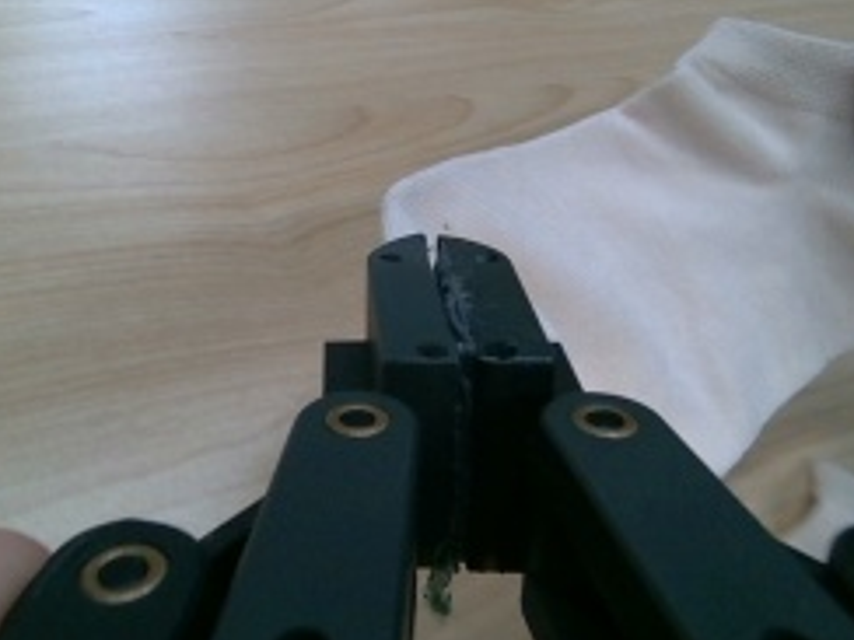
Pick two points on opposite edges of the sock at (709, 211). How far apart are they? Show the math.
True span ≈ 7.8 cm
Endpoints: (640, 93), (807, 379)
Apparent span = √((807 - 640)² + (379 - 93)²) = 331 px
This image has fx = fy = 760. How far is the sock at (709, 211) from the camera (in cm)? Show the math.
Depth = focal length × true span / apparent span = 760 × 7.8 / 331 = 17.9 cm
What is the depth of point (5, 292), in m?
0.178
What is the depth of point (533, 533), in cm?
8.0
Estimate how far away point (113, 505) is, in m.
0.156
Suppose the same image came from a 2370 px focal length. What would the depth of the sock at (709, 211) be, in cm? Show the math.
Depth = focal length × true span / apparent span = 2370 × 7.8 / 331 = 55.8 cm
